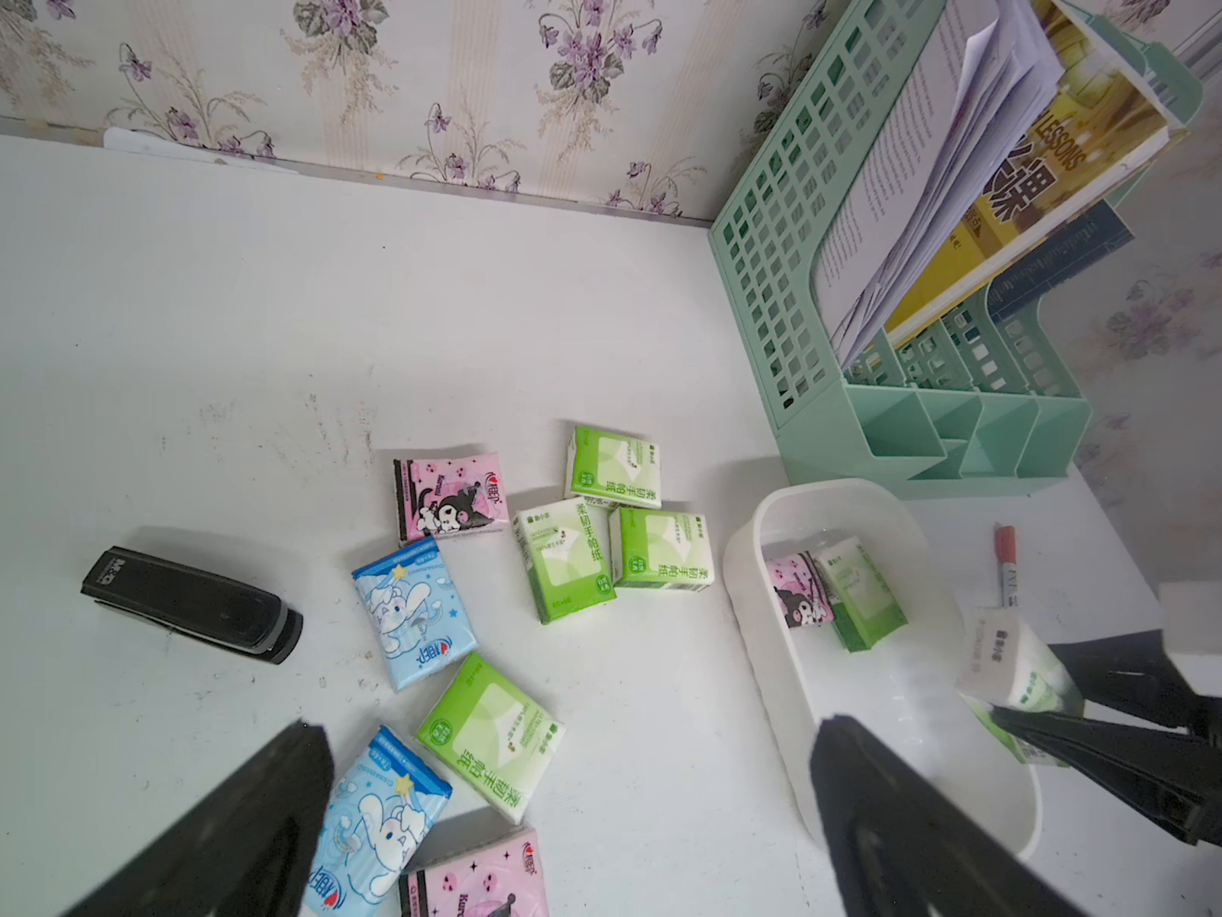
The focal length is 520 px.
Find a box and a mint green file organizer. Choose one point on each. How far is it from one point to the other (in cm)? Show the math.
Box: pixel (657, 542), depth ≈ 38.1 cm
Mint green file organizer: pixel (958, 415), depth ≈ 48.6 cm
Offset in the image plane ≈ 31.6 cm
Depth offset = 48.6 − 38.1 = 10.5 cm
Distance = √(offset in the image plane² + depth offset²) = √(31.6² + 10.5²) = 33.3 cm
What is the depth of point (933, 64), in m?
0.34
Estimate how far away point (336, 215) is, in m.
0.46
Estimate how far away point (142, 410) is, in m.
0.34
